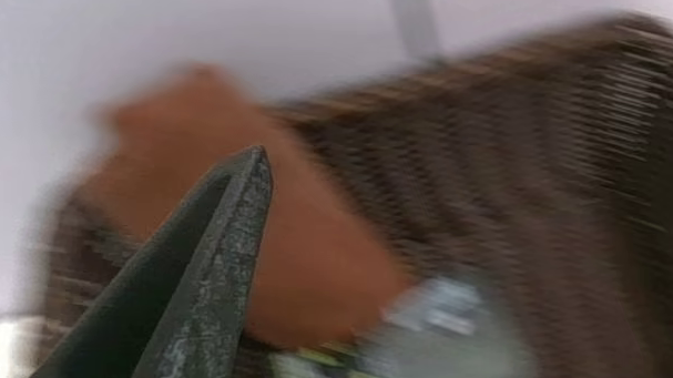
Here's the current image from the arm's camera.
- Could you tell me how far apart the packet at column 407, row 367 and the dark brown basket at column 630, row 233 really are? Use inches.
= 5.2
- Tell me how far into the scene the dark brown basket at column 630, row 233 sits, measured from the camera. Use inches.
= 13.5
- So how far is the surface at column 305, row 272 from the surface at column 276, row 307? Use inches.
= 0.8
- For this image, determine the depth of the packet at column 407, row 367. Use inches.
= 12.3
- What depth does the camera see the surface at column 355, row 324 at? Use inches.
= 12.8
- Is the surface at column 622, row 303 more distant from the camera than 9 inches? True or false?
= true
- Depth reading at the surface at column 475, row 334? Use inches.
= 12.4
